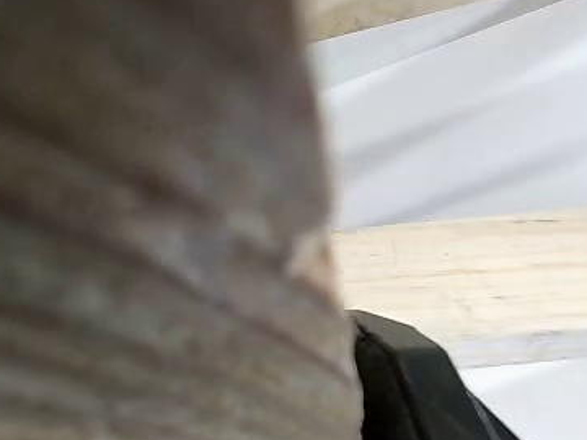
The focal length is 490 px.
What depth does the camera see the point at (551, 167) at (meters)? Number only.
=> 0.200
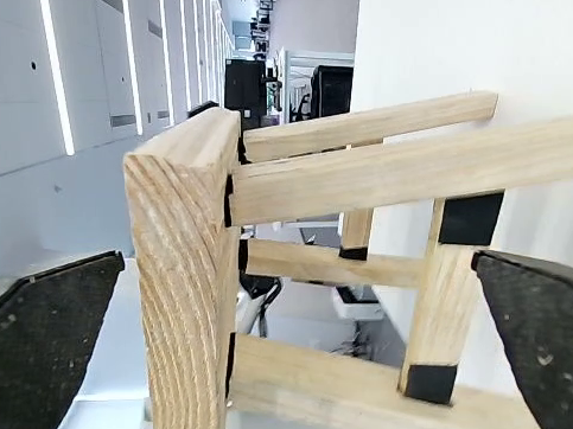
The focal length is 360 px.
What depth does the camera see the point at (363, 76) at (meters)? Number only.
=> 0.672
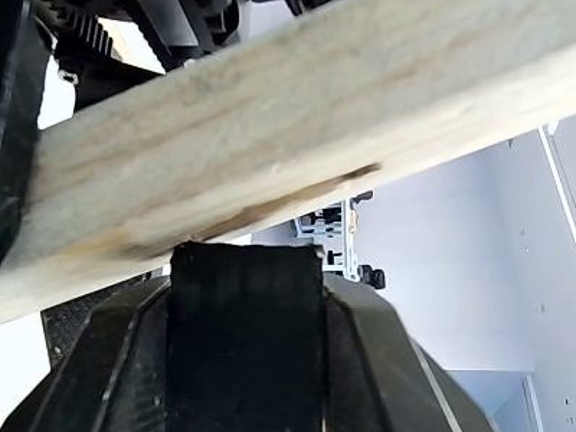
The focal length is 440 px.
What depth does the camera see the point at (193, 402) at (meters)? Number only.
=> 0.081
